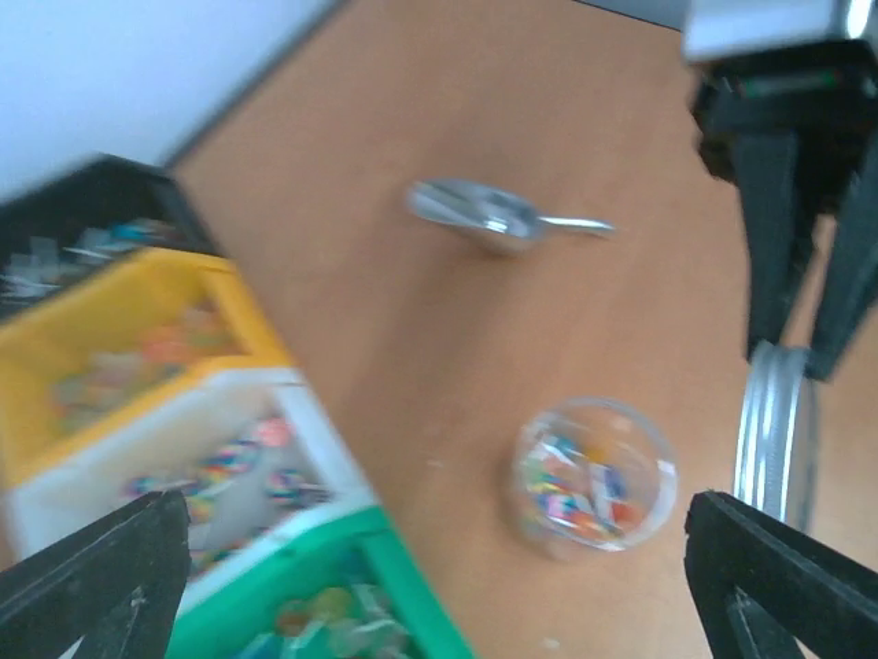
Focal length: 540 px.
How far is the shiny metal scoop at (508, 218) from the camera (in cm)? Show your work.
Actual size ≈ 5.2 cm
Endpoints: (498, 253), (516, 195)
Size in the image = √((516 - 498)² + (253 - 195)²) = 61 px
Depth = focal length · actual size / size in the image = 540 · 5.2 / 61 = 46.0 cm
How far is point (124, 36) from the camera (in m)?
0.470
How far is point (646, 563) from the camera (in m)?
0.359
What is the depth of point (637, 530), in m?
0.357
